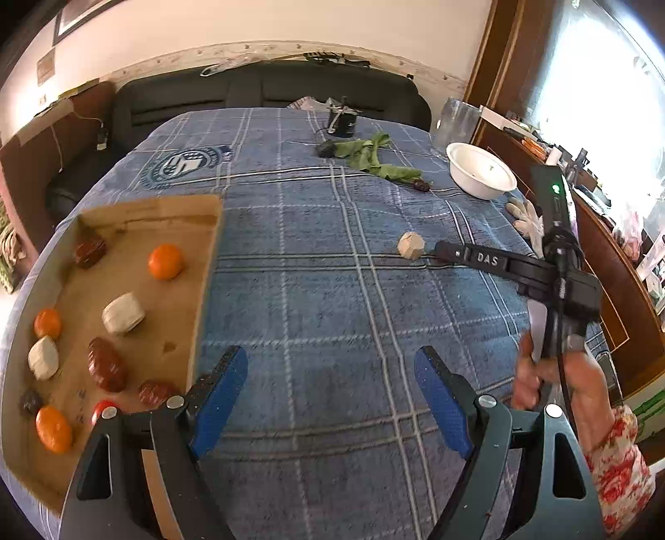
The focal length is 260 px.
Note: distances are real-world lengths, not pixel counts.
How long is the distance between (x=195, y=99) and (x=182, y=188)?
1151mm

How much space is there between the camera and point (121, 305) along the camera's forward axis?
5.68 inches

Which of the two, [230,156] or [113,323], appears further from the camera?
[230,156]

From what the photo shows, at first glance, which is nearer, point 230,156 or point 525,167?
point 230,156

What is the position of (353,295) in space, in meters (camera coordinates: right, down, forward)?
(0.019, 0.014, 0.224)

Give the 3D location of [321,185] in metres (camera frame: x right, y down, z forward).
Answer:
(-0.014, -0.123, 0.320)

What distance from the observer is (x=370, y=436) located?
149mm

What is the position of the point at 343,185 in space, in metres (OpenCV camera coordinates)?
(0.016, -0.125, 0.327)

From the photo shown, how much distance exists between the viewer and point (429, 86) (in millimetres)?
1134

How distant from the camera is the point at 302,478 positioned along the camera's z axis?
124mm

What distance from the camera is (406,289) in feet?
0.780

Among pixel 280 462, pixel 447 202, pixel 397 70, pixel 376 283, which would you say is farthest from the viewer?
pixel 397 70

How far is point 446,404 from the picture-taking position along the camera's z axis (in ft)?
0.253

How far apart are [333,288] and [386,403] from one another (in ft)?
0.351

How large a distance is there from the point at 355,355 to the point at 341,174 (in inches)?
9.72

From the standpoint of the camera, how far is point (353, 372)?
0.178 meters

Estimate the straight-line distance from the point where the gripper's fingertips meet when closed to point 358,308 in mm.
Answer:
89

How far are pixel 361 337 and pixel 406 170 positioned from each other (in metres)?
0.295

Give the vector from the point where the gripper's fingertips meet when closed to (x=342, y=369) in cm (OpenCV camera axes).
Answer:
(0.8, 3.1, 4.8)

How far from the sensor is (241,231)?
25.1cm

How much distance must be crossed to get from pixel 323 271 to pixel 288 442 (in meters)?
0.149

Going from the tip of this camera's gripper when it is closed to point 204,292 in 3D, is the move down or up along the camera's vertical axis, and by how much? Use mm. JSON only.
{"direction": "up", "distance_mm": 26}

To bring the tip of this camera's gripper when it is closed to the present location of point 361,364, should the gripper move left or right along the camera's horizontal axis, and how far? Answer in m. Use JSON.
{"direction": "right", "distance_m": 0.023}

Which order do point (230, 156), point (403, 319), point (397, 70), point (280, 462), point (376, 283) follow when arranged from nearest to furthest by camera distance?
1. point (280, 462)
2. point (403, 319)
3. point (376, 283)
4. point (230, 156)
5. point (397, 70)

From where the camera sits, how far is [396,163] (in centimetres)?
41.9

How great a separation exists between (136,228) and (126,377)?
176 millimetres

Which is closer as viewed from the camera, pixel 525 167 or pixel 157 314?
pixel 157 314
